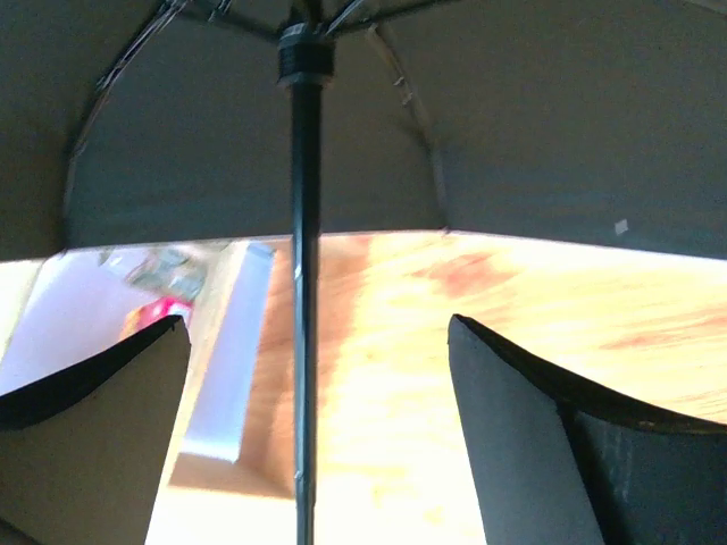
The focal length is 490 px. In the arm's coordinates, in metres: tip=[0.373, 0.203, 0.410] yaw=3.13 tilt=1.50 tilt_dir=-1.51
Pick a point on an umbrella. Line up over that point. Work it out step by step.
Umbrella: at (59, 125)
Going straight down, the gripper lands at: (695, 488)
Gap right in the picture ~ -0.224 m
Gap up in the picture ~ 0.241 m
Picture right, in the arm's axes = (cos(yaw), sin(yaw)) = (cos(3.13), sin(3.13)) = (-1.000, 0.012)
Picture up, in the arm's axes = (-sin(yaw), cos(yaw)) = (-0.012, -1.000)
Move = gap right * picture right + gap up * picture up = -0.224 * (-1.000, 0.012) + 0.241 * (-0.012, -1.000) = (0.221, -0.244) m
Target = tip + move = (0.373, 0.203) + (0.221, -0.244) = (0.594, -0.041) m
Distance to move = sqrt(0.221**2 + (-0.244)**2) = 0.329 m
Lined up before the move (within 0.02 m)? 0.329 >= 0.02, so no
